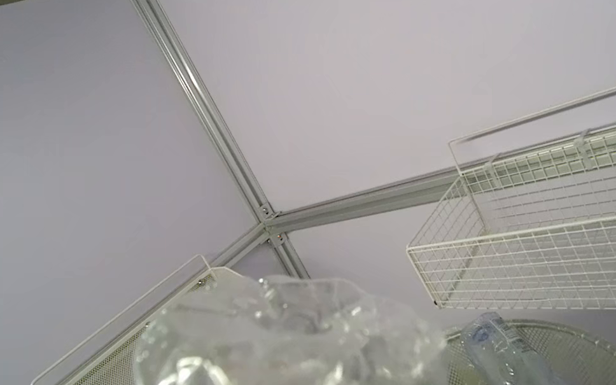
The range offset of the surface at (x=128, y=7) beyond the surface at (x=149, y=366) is 76.4 centimetres.
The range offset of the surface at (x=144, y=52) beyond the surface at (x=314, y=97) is 15.9 centimetres.
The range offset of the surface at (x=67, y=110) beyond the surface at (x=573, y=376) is 35.2 centimetres.
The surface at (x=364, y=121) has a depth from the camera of 64.0 centimetres.
